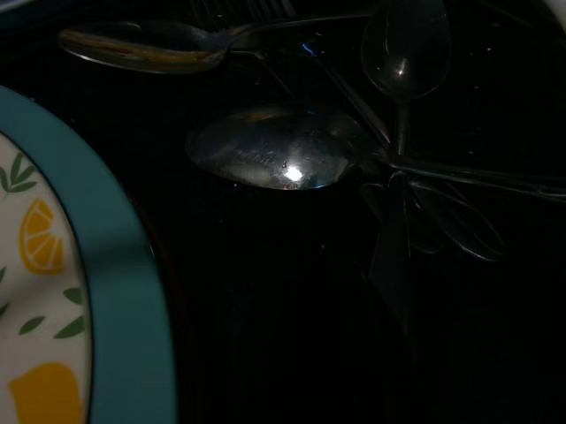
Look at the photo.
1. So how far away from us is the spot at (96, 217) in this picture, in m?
0.082 m.
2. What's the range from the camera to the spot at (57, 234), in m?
0.082 m.
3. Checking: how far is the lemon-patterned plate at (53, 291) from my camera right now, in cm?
7.9 cm.
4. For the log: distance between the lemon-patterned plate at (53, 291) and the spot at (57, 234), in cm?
1.3 cm.
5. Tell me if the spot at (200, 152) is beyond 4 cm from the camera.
Yep.
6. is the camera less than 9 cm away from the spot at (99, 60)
Nope.
